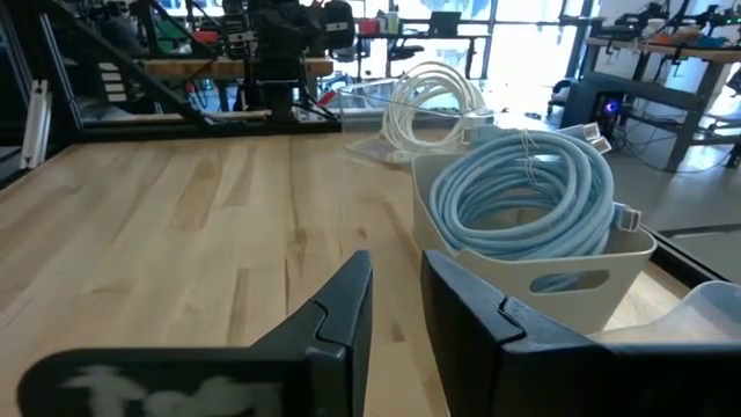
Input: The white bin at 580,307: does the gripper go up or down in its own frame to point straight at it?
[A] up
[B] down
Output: B
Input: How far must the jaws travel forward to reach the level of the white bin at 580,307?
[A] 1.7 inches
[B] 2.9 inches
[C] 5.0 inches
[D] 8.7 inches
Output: C
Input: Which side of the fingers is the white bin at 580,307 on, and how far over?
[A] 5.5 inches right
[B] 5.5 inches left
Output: A
